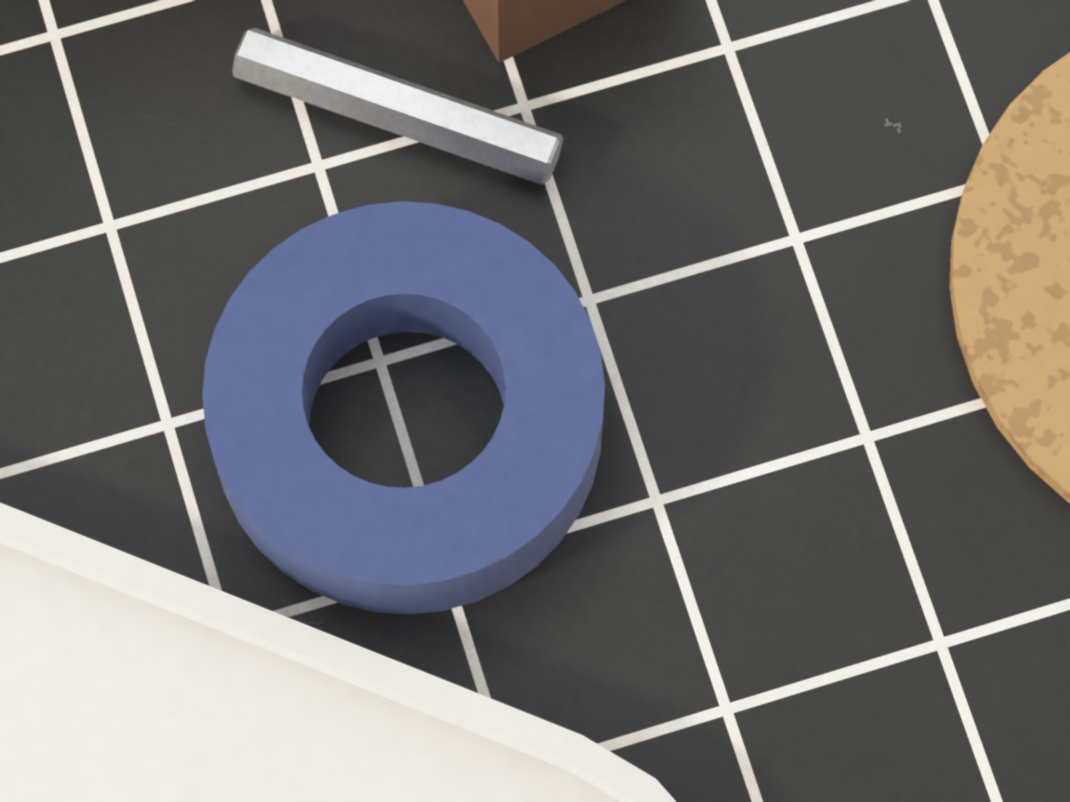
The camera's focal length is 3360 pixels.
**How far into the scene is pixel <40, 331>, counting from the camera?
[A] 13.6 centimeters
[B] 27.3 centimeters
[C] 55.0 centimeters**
[C] 55.0 centimeters

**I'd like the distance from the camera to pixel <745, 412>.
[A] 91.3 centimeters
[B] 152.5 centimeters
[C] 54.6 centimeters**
[C] 54.6 centimeters

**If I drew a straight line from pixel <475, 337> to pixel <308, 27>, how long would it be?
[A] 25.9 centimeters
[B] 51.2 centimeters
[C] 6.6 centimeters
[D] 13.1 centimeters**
[C] 6.6 centimeters

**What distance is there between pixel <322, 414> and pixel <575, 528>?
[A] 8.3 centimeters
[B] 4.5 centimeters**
[B] 4.5 centimeters

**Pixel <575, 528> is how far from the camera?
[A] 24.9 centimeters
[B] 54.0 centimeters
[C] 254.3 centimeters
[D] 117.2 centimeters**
[B] 54.0 centimeters

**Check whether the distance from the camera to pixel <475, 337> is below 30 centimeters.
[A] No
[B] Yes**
[A] No

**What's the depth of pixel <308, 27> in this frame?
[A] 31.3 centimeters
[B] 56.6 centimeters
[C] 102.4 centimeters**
[B] 56.6 centimeters

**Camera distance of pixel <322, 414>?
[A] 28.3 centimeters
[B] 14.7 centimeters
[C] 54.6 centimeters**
[C] 54.6 centimeters

